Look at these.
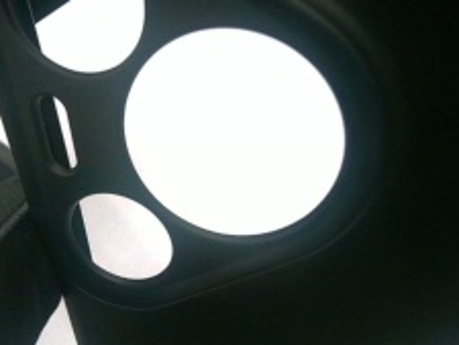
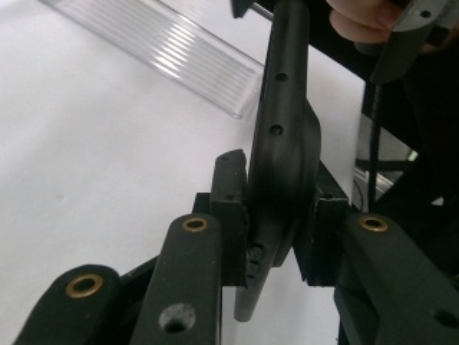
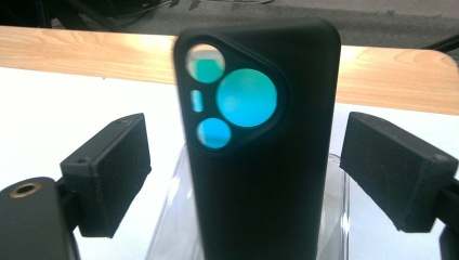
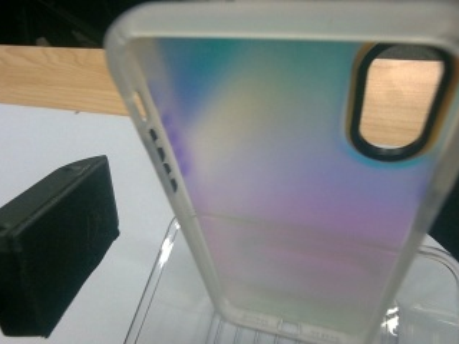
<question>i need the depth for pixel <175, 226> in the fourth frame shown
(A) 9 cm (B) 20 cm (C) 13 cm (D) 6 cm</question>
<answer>(B) 20 cm</answer>
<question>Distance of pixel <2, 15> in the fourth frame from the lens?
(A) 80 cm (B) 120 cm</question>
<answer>(B) 120 cm</answer>
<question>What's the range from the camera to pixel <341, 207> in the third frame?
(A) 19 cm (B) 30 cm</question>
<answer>(A) 19 cm</answer>
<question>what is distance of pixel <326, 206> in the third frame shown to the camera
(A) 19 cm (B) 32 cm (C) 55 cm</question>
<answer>(A) 19 cm</answer>
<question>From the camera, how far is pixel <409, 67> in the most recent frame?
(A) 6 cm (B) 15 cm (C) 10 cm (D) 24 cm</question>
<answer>(D) 24 cm</answer>
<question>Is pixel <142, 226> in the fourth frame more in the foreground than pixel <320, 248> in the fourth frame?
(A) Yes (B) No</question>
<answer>(B) No</answer>
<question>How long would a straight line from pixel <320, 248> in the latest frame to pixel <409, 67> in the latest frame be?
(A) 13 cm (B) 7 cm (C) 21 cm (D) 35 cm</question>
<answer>(C) 21 cm</answer>
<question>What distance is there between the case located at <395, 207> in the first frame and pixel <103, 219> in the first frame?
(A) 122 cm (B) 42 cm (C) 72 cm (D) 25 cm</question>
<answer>(D) 25 cm</answer>
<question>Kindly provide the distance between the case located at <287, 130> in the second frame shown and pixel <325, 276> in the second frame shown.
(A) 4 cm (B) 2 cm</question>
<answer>(A) 4 cm</answer>
